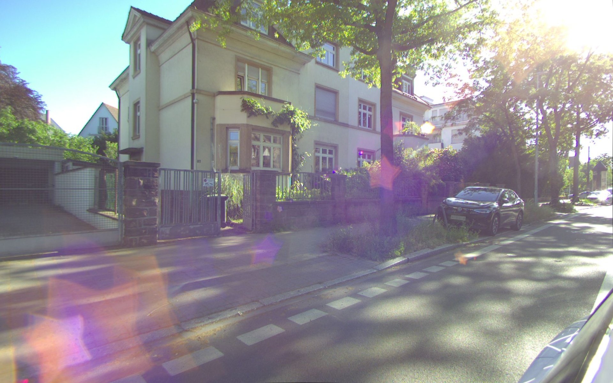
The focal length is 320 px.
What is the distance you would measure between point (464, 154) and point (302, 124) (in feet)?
63.3

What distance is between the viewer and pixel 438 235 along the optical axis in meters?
9.29

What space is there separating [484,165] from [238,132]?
21733 millimetres

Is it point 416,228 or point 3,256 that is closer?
point 3,256

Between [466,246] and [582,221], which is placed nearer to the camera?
[466,246]

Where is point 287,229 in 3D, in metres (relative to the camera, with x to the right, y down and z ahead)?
(-0.46, 1.22, 9.81)

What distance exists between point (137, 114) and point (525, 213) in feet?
63.1

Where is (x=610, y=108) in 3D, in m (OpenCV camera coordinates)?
(28.54, -7.08, 29.35)

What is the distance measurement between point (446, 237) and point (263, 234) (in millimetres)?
5056

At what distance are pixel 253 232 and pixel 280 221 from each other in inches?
40.4

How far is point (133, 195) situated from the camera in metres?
6.90

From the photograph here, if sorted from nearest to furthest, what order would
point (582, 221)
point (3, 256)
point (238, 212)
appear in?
point (3, 256)
point (238, 212)
point (582, 221)

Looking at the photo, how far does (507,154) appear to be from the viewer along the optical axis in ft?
84.8

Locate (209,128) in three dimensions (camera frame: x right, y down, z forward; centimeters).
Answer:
(-396, -244, 1347)

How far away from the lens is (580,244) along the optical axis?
8.88 m

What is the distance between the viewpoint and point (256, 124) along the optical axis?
13637 millimetres

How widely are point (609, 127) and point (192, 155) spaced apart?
39.8 meters

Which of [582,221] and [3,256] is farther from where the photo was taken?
[582,221]

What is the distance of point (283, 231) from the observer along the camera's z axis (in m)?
9.40

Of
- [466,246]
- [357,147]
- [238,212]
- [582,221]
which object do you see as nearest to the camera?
[466,246]

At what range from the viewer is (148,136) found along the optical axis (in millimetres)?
15891

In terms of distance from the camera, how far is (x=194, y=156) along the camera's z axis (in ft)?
43.3

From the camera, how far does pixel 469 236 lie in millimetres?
9406
